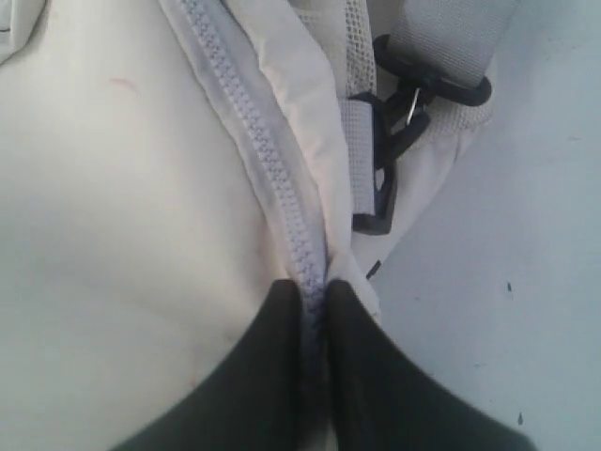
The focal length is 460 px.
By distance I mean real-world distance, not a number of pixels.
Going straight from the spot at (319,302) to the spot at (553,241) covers 14 centimetres.
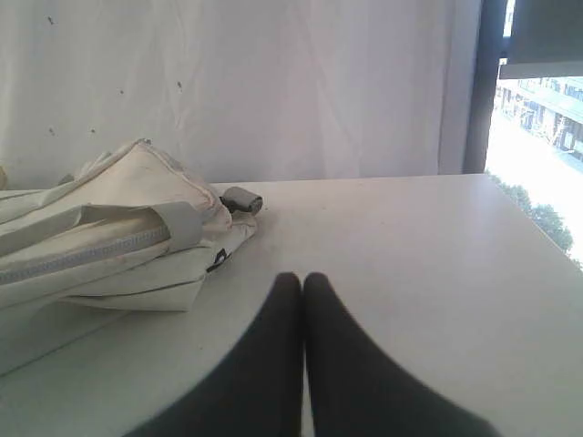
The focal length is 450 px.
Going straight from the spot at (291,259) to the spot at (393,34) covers 40 centimetres.
